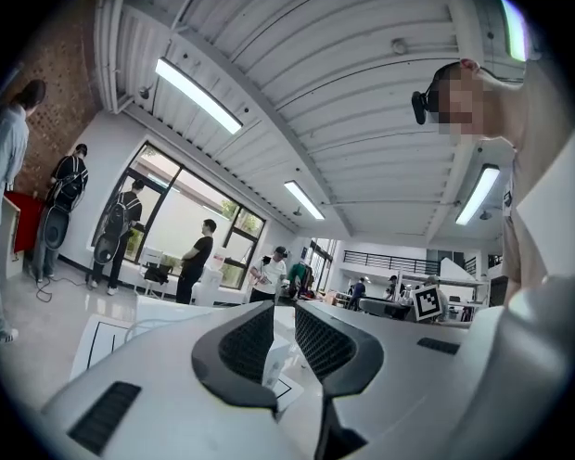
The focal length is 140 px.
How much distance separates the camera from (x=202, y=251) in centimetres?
185.1

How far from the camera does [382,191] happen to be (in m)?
2.079

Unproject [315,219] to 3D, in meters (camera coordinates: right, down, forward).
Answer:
(0.815, -0.308, 3.989)

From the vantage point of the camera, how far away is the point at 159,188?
215.1 cm

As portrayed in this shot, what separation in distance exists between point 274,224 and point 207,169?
2.396 meters

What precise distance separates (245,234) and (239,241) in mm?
258

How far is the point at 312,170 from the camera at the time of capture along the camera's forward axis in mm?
1978

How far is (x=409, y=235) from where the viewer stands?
293.5 centimetres

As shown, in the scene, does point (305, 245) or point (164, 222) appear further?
point (305, 245)

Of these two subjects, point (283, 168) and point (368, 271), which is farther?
point (368, 271)

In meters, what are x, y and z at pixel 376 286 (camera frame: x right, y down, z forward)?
(3.819, 2.386, 5.167)

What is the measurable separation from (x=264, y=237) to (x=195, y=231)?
1843 mm

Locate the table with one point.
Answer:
(109, 336)

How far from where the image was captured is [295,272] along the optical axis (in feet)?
15.268

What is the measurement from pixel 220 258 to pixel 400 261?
6.377 m

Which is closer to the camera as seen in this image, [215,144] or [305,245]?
[215,144]

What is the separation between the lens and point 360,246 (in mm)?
5294

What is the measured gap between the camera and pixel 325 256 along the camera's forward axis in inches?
197.36
